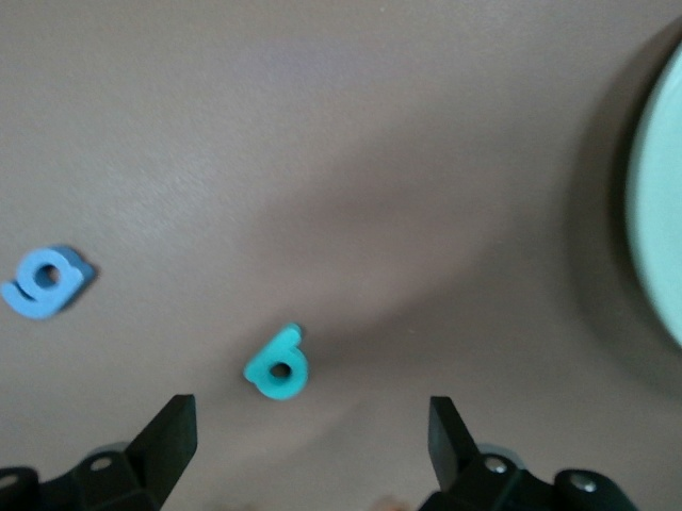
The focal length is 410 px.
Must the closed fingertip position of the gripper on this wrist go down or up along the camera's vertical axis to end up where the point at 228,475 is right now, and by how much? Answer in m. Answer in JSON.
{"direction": "down", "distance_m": 0.048}

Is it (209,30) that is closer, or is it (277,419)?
(209,30)

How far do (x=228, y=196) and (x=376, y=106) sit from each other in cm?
7.5

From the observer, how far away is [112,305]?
0.186 meters

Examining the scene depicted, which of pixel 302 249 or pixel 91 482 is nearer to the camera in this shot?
pixel 91 482

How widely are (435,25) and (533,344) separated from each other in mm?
150

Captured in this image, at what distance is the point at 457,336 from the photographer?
0.193m

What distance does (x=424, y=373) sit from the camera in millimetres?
196

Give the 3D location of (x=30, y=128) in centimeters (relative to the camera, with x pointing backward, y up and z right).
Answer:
(-17.4, 5.5, -13.3)

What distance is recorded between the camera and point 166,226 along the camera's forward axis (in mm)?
182

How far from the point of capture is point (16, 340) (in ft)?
0.616

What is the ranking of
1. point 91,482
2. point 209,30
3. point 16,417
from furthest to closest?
1. point 16,417
2. point 209,30
3. point 91,482

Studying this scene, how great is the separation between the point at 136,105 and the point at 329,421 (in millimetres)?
167

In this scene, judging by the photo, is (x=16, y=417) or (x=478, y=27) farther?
(x=16, y=417)

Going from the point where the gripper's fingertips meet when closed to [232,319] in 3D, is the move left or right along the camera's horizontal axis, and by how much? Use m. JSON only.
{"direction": "left", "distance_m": 0.040}

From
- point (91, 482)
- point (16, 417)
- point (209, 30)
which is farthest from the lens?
point (16, 417)

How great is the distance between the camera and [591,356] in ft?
0.641

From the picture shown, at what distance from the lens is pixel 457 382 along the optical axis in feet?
0.646

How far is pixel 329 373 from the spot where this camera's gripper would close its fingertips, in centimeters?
3.1

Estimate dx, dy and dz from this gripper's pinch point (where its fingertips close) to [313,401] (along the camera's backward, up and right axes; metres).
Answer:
(-0.033, -0.009, -0.003)

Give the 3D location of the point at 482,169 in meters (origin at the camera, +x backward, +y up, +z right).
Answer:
(-0.182, 0.039, 0.061)

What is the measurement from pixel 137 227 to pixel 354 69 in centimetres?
11.6

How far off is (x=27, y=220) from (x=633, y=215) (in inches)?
10.03

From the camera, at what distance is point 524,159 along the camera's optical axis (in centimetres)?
18.1

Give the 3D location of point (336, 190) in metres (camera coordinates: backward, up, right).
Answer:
(-0.181, 0.030, -0.003)

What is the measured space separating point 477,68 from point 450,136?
31mm

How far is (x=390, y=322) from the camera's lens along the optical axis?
191 millimetres
